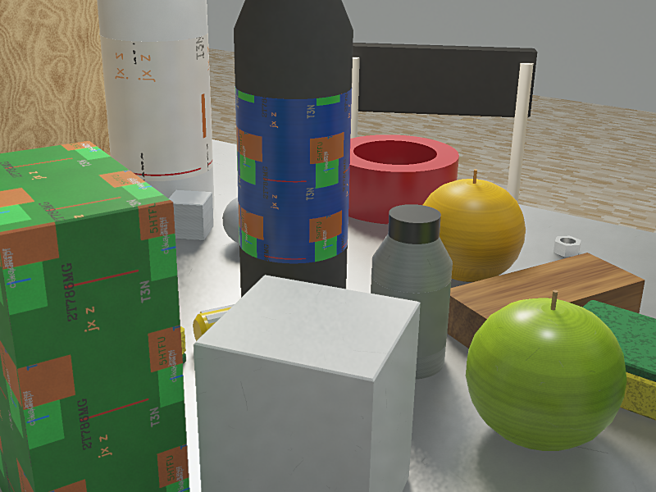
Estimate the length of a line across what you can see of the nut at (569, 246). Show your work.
True size ~ 2.0 cm
Opposite edges: (554, 244), (579, 248)
Apparent size = sqrt((579 - 554)**2 + (248 - 244)**2) = 25 px
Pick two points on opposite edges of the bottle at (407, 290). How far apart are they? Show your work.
True size ~ 4.6 cm
Opposite edges: (370, 288), (449, 294)
Apparent size = sqrt((449 - 370)**2 + (294 - 288)**2) = 79 px
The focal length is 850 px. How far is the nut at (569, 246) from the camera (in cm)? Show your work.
Depth = focal length * true size / apparent size = 850 * 2.0 / 25 = 68.0 cm
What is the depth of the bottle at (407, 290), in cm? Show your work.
Depth = focal length * true size / apparent size = 850 * 4.6 / 79 = 49.5 cm
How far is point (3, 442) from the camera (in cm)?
37.3
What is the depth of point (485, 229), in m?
0.594
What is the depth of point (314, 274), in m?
0.572
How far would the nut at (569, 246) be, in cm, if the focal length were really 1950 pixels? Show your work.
Depth = focal length * true size / apparent size = 1950 * 2.0 / 25 = 156.0 cm
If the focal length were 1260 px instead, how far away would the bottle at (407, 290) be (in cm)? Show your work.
Depth = focal length * true size / apparent size = 1260 * 4.6 / 79 = 73.4 cm
